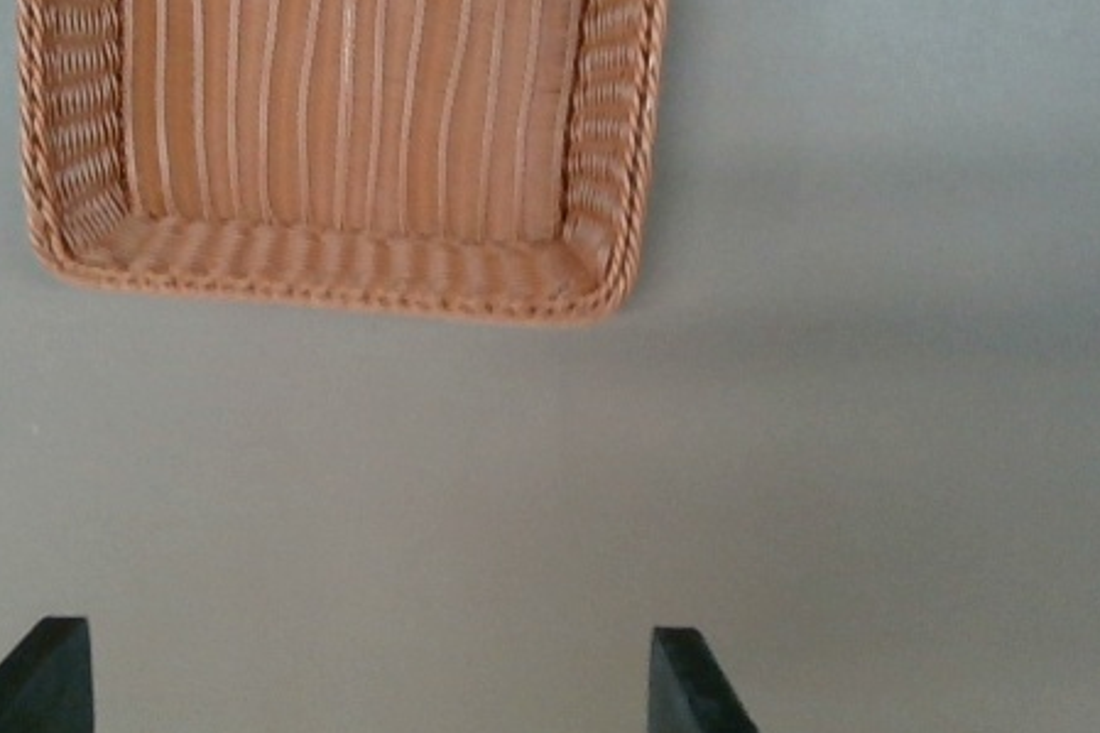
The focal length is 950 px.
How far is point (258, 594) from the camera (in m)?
0.64
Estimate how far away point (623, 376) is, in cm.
60.1
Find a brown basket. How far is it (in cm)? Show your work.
Pixel: (334, 69)
Opposite edges: (21, 51), (654, 95)
Size in pixels = √((654 − 21)² + (95 − 51)²) = 635 px
Real size ≈ 34.3 cm
Depth = focal length × real size / size in pixels = 950 × 34.3 / 635 = 51.3 cm
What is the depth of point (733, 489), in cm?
61.5
